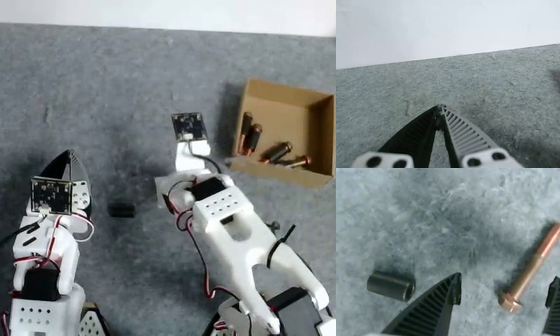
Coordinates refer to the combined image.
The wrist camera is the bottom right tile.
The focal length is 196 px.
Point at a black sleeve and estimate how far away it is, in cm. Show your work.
Pixel: (392, 285)
Edge pixels: (369, 276), (414, 290)
Span in the image = √((414 − 369)² + (290 − 276)²) = 47 px
Real span ≈ 3.7 cm
Depth = focal length × real span / span in the image = 196 × 3.7 / 47 = 15.4 cm
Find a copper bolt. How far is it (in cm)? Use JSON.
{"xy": [530, 268], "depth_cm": 14.6}
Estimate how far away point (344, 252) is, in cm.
17.6
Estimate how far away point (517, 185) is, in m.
0.16
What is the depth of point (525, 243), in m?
0.15
